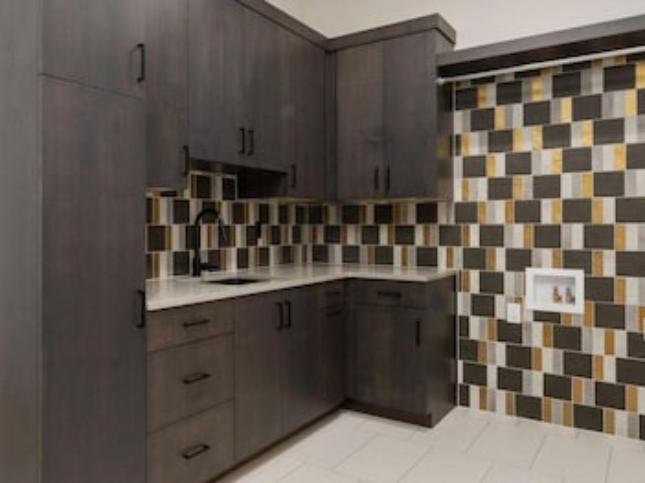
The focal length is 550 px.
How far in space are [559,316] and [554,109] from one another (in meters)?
1.19

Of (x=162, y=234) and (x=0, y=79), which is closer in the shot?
(x=0, y=79)

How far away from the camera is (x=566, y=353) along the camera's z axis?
345 centimetres

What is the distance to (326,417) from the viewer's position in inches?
132

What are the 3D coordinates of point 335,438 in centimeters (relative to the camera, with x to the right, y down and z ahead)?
(5, 109, 307)

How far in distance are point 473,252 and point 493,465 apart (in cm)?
132

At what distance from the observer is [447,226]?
3738 millimetres

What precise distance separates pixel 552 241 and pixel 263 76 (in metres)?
1.91

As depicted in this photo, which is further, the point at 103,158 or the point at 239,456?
the point at 239,456

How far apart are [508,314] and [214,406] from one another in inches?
80.1

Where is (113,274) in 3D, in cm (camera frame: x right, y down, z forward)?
(-71, 11, 176)

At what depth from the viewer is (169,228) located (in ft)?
9.71

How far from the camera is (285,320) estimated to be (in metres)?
2.82

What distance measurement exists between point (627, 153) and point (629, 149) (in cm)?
2

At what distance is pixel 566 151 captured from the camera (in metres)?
3.43

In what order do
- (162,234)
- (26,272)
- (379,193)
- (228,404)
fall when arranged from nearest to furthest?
(26,272) → (228,404) → (162,234) → (379,193)

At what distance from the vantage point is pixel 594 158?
11.1 feet

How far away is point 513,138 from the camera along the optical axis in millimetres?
3554

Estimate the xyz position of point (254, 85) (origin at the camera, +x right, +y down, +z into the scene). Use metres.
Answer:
(-0.39, -0.86, 3.00)

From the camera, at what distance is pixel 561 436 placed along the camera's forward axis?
3306mm

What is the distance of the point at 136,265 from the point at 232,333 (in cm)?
69

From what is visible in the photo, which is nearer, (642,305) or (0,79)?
(0,79)

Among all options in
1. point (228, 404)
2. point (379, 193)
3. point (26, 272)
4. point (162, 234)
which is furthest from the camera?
point (379, 193)
